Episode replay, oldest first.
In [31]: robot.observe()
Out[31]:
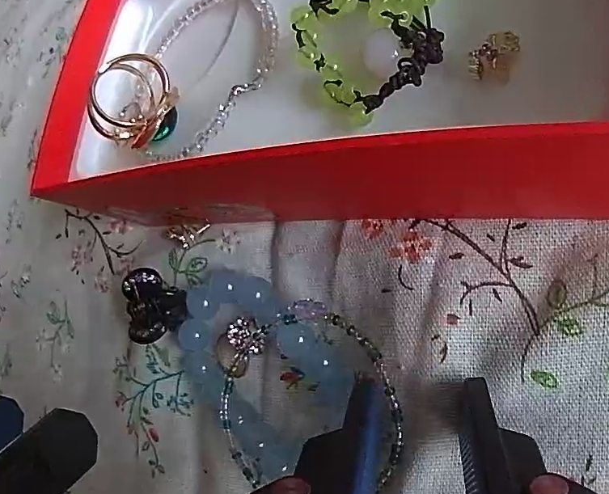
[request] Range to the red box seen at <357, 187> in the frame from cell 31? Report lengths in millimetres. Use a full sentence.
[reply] Seen from the camera, the red box seen at <357, 187> in the frame from cell 31 lies at a depth of 111 millimetres.
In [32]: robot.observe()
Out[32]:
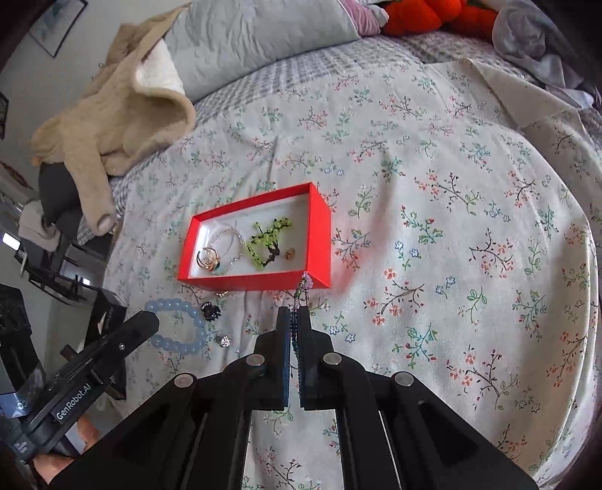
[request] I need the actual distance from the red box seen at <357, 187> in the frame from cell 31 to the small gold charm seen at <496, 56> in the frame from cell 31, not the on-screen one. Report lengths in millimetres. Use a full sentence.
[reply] Taking depth into account, the red box seen at <357, 187> in the frame from cell 31 and the small gold charm seen at <496, 56> in the frame from cell 31 are 42 millimetres apart.
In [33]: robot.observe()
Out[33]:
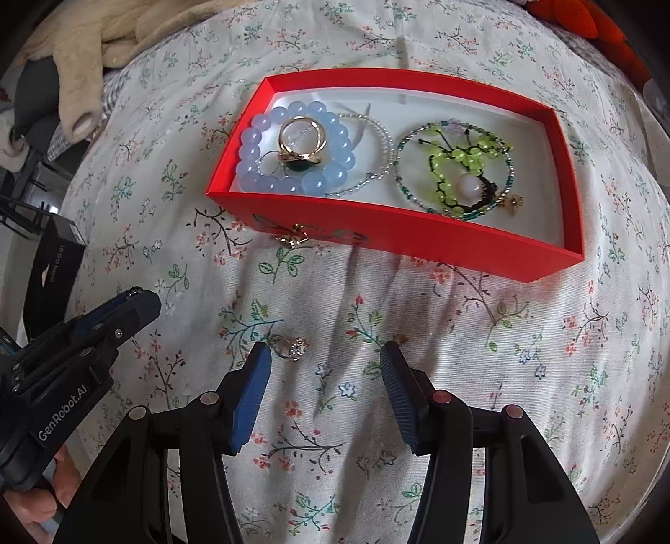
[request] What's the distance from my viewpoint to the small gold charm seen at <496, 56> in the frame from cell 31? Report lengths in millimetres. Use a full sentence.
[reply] The small gold charm seen at <496, 56> in the frame from cell 31 has a depth from the camera of 91 millimetres.
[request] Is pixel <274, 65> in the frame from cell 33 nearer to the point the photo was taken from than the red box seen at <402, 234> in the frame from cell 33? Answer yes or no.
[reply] No
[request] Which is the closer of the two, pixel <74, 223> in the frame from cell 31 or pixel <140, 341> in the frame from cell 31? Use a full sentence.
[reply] When pixel <74, 223> in the frame from cell 31 and pixel <140, 341> in the frame from cell 31 are compared by distance to the camera, the closer is pixel <140, 341> in the frame from cell 31.
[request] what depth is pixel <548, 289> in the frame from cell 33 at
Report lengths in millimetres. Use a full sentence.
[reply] Looking through the camera, pixel <548, 289> in the frame from cell 33 is about 113 millimetres away.
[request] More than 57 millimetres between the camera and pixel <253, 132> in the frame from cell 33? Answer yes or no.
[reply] Yes
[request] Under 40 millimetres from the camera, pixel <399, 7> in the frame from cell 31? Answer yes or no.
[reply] No
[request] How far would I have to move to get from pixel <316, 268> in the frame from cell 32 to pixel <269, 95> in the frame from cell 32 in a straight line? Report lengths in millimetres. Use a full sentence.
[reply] Going straight from pixel <316, 268> in the frame from cell 32 to pixel <269, 95> in the frame from cell 32 covers 412 millimetres.
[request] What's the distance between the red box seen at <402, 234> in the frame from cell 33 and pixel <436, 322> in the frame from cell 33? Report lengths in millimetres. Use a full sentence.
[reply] Taking depth into account, the red box seen at <402, 234> in the frame from cell 33 and pixel <436, 322> in the frame from cell 33 are 51 millimetres apart.
